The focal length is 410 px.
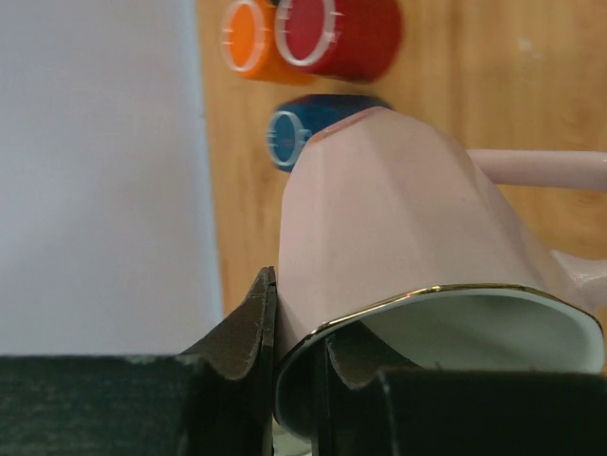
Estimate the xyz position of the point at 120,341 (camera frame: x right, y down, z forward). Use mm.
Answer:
(-290, 180, 643)

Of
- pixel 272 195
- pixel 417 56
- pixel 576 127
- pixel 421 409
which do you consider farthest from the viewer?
pixel 272 195

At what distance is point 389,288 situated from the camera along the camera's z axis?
0.275 ft

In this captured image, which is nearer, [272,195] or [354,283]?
[354,283]

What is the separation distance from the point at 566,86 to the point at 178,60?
0.563 metres

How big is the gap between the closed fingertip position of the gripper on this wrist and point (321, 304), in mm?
58

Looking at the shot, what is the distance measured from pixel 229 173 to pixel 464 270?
1.915 feet

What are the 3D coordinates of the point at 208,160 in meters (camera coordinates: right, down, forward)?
(-0.159, -0.113, 0.684)

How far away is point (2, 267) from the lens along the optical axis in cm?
53.5

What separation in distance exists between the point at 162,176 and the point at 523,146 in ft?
1.732

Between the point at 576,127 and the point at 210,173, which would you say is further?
the point at 210,173

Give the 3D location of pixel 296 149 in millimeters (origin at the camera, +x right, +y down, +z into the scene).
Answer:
(-6, -66, 345)

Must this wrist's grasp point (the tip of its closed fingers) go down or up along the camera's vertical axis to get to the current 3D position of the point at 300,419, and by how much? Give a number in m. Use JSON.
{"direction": "down", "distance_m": 0.030}

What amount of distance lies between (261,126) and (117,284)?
332 millimetres

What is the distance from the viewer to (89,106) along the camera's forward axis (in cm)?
58.4

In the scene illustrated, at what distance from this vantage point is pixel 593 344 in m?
0.099

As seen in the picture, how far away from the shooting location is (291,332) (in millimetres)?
94

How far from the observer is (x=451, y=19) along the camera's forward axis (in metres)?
0.343

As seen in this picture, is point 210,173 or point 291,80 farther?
point 210,173

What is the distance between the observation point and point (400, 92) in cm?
39.0

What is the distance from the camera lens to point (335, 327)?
9.0 centimetres

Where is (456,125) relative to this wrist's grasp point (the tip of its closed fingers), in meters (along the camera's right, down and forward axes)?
(0.134, -0.107, 0.204)

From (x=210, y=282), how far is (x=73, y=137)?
318 millimetres

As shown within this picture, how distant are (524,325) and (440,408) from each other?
0.100 m

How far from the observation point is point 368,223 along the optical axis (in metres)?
0.100

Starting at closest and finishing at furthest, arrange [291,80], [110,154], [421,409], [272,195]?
[421,409]
[291,80]
[272,195]
[110,154]

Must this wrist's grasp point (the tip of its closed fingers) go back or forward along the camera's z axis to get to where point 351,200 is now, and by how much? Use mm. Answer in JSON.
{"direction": "back", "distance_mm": 39}
